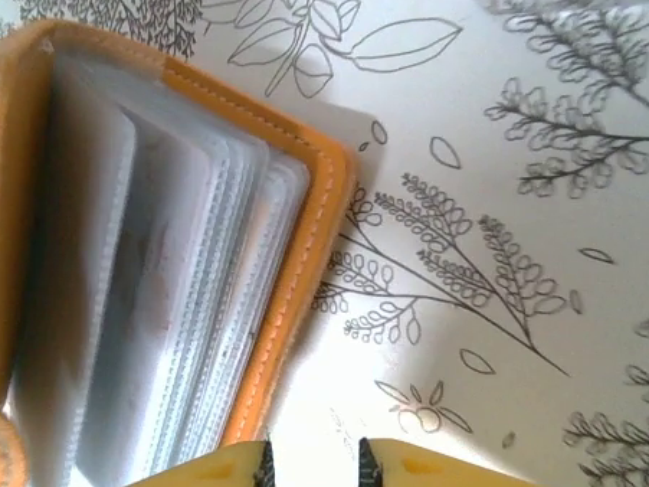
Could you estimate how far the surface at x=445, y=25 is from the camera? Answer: approx. 9.5 cm
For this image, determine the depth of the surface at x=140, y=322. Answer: approx. 10.2 cm
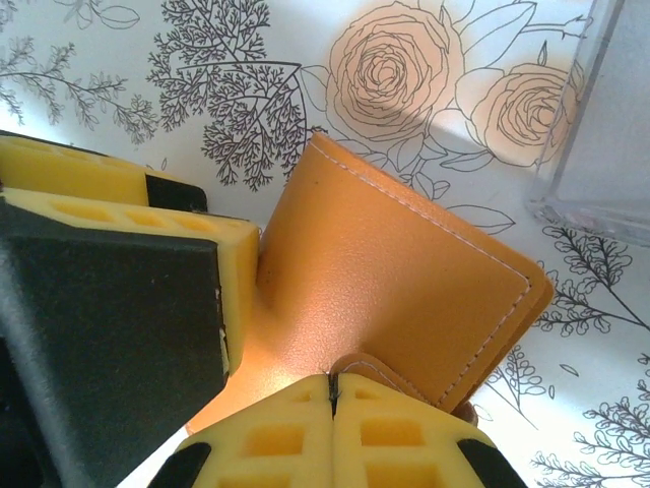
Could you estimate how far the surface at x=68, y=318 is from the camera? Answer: approx. 6.3 cm
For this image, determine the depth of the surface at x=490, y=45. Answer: approx. 10.5 cm
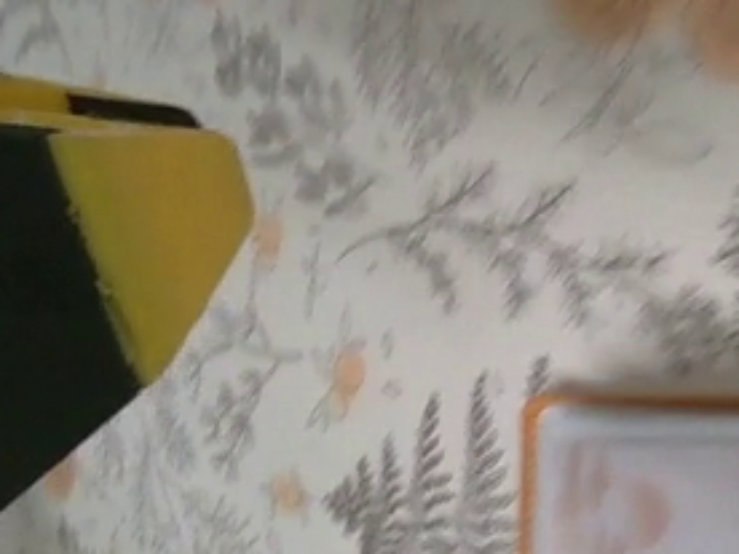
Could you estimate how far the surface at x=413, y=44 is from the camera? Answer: approx. 28.8 cm
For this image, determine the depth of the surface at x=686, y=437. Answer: approx. 18.2 cm
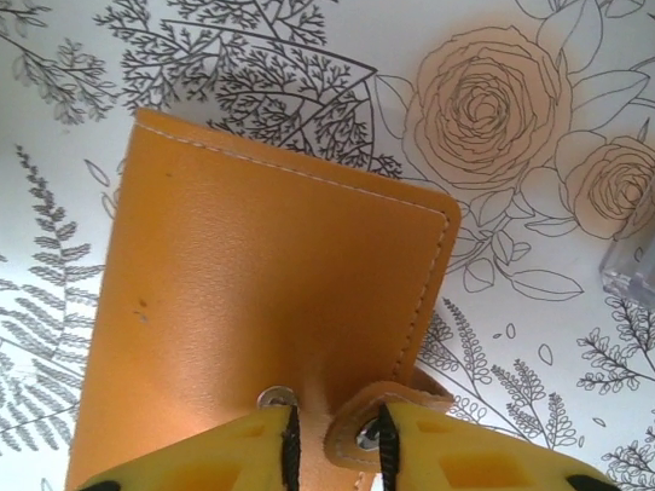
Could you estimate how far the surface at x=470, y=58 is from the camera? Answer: approx. 11.1 cm
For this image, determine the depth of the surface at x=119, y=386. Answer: approx. 10.2 cm
